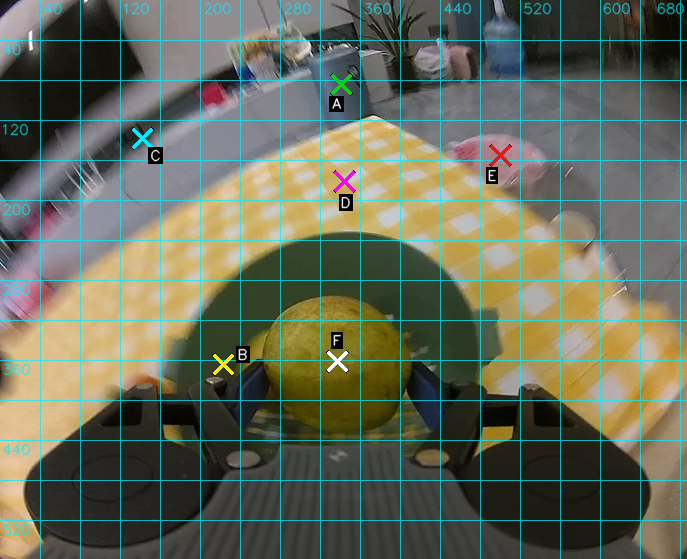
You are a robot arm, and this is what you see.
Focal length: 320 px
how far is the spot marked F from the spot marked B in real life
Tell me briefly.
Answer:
Somewhere around 14.1 centimetres.
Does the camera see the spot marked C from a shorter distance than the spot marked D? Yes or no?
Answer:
No.
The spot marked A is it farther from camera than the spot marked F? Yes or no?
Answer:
Yes.
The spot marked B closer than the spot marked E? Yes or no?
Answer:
Yes.
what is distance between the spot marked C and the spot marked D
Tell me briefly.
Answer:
It comes to 169.5 centimetres.
